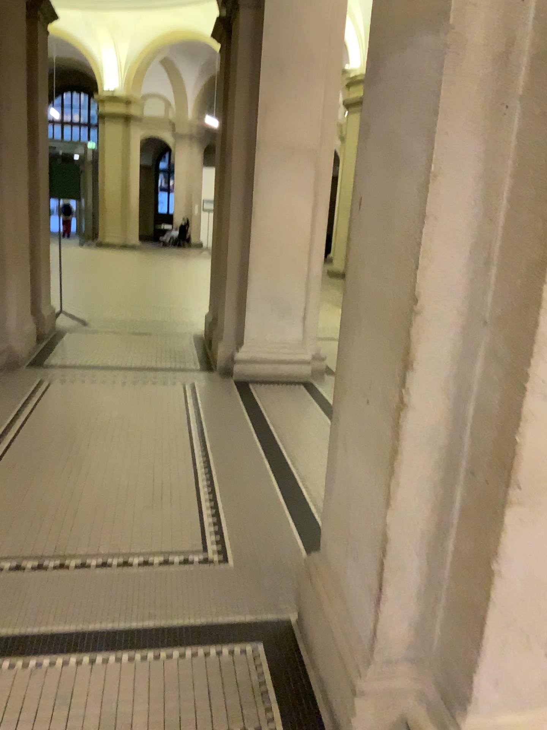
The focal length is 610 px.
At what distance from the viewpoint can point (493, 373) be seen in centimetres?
136

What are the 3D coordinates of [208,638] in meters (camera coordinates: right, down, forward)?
(-0.22, 0.95, 2.05)

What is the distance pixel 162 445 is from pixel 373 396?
2.35 metres

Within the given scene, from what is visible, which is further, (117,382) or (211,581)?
(117,382)

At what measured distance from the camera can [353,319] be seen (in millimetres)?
1763

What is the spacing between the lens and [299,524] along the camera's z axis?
287cm

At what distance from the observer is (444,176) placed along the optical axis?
1.31m

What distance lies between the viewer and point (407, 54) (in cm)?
143

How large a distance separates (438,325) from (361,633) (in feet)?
2.75

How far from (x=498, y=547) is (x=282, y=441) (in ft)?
8.64

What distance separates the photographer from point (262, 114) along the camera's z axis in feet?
16.1

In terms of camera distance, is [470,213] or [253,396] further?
[253,396]

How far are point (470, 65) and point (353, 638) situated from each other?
4.72 feet

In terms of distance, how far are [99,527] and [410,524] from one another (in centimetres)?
165

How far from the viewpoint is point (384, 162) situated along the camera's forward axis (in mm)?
1556

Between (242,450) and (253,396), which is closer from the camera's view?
(242,450)

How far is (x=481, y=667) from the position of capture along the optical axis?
141 centimetres

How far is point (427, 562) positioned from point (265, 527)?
4.47 feet

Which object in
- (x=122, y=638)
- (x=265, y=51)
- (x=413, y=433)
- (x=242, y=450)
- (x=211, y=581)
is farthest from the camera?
(x=265, y=51)

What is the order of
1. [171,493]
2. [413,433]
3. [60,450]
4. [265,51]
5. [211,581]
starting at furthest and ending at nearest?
1. [265,51]
2. [60,450]
3. [171,493]
4. [211,581]
5. [413,433]

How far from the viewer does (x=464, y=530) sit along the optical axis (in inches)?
57.1

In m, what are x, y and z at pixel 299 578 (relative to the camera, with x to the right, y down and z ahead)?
(0.10, 0.83, 2.28)

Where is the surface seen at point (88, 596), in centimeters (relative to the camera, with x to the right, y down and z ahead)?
(-67, 87, 221)
